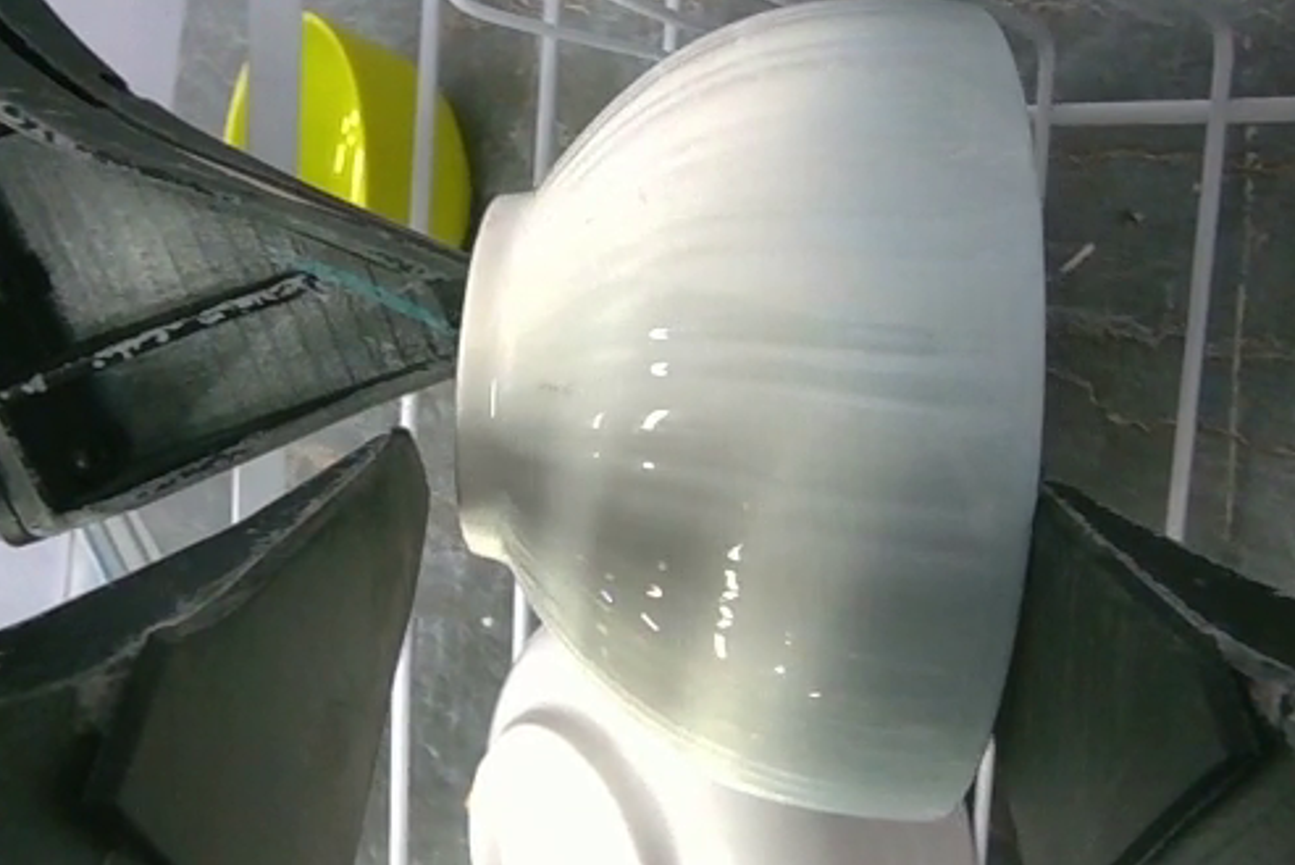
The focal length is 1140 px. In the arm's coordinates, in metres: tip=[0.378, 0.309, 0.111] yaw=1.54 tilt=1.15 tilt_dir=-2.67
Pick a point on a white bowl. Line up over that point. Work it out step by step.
White bowl: at (752, 377)
Going straight down, the gripper lands at: (683, 455)
Offset right in the image ≈ 0.027 m
Offset up in the image ≈ 0.011 m
Image right, in the arm's axes = (cos(yaw), sin(yaw)) = (cos(1.54), sin(1.54)) = (0.031, 1.000)
Image up, in the arm's axes = (-sin(yaw), cos(yaw)) = (-1.000, 0.031)
Move = offset right · image right + offset up · image up = 0.027 · (0.031, 1.000) + 0.011 · (-1.000, 0.031) = (-0.010, 0.027) m
Target = tip + move = (0.378, 0.309) + (-0.010, 0.027) = (0.368, 0.336) m
Length of the move = √((-0.010)² + 0.027²) = 0.029 m
Lined up already (within 0.02 m)? 0.029 ≥ 0.02, so no
